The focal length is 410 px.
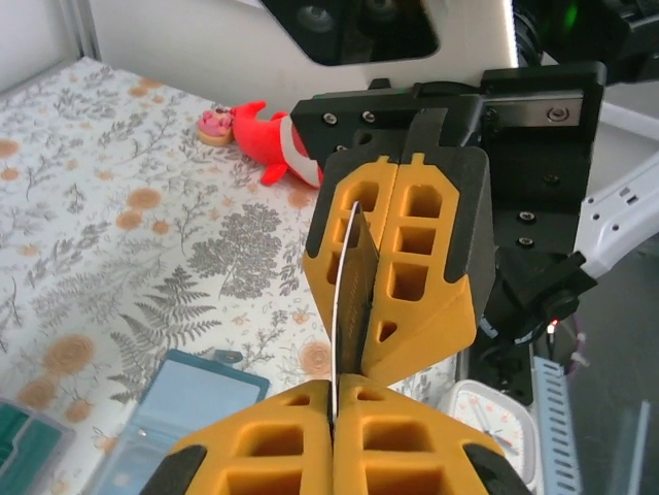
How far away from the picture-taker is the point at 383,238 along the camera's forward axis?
119 millimetres

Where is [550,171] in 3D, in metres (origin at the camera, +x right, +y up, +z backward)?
(0.075, 0.025, -0.134)

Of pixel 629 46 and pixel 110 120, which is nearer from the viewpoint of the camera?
pixel 629 46

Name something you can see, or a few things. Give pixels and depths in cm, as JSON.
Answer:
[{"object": "teal card", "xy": [21, 444], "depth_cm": 29.5}, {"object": "card holder", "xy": [196, 401], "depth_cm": 36.4}]

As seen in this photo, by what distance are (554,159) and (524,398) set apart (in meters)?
0.385

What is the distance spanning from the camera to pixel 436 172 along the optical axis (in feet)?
0.384

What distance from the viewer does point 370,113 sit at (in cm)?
14.0

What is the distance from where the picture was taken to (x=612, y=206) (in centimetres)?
36.0

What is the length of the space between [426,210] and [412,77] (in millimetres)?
52

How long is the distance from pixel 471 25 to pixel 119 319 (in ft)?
1.343

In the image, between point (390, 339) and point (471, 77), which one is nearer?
point (390, 339)

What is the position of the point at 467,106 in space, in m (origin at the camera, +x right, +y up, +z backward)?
(0.043, 0.043, -0.122)

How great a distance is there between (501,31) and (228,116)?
0.558m

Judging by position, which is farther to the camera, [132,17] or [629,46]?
[132,17]

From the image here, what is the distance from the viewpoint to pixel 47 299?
0.406 m

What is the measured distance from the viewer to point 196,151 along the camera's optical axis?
1.975 ft

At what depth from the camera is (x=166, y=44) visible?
773 mm

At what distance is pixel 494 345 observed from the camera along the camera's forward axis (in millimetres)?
465
